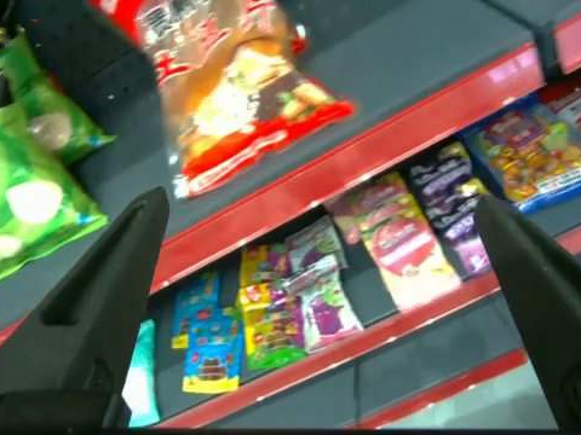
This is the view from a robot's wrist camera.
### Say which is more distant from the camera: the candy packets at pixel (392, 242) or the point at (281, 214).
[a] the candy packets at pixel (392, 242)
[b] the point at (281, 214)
[a] the candy packets at pixel (392, 242)

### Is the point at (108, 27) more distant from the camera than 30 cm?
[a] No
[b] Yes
[b] Yes

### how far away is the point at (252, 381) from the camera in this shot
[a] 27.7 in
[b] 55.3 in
[a] 27.7 in

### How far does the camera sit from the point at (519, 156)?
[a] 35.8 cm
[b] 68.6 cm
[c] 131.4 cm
[b] 68.6 cm

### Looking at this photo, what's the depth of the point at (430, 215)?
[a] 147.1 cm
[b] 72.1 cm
[b] 72.1 cm

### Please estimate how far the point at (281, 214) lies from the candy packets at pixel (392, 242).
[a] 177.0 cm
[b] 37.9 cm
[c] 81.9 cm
[b] 37.9 cm

